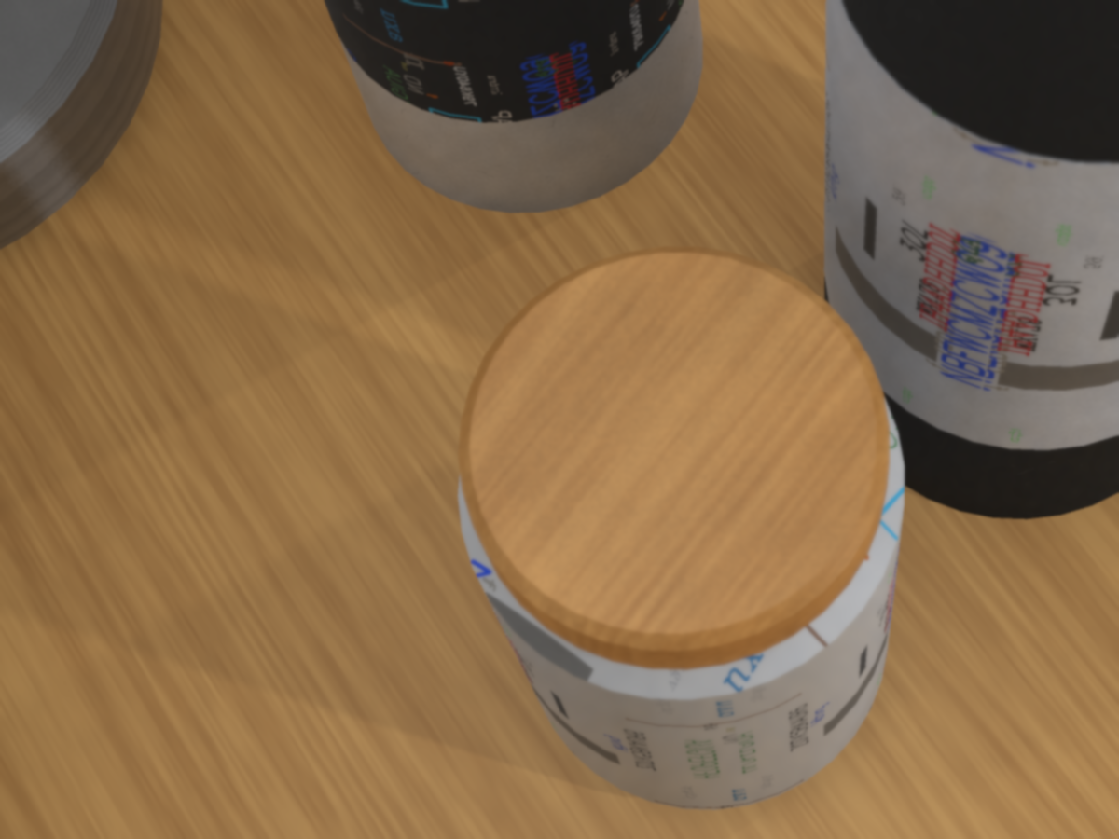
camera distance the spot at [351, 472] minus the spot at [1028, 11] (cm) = 18.7
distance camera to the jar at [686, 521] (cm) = 31.8
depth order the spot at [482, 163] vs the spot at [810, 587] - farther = spot at [482, 163]
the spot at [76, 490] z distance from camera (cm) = 45.4
